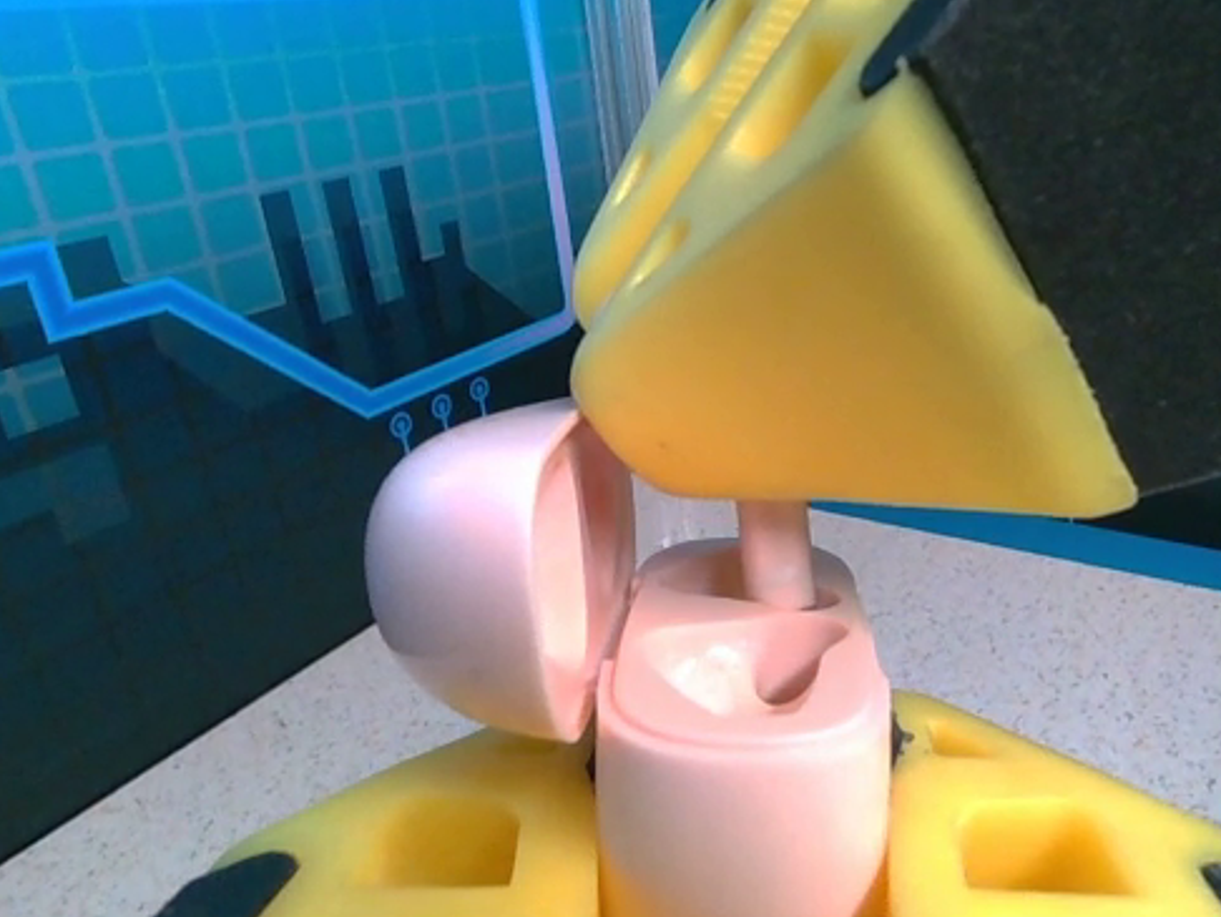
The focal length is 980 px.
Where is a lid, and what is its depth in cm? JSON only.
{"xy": [498, 558], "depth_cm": 6.0}
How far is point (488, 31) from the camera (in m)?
0.701
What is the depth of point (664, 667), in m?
0.067
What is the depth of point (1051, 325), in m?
0.057
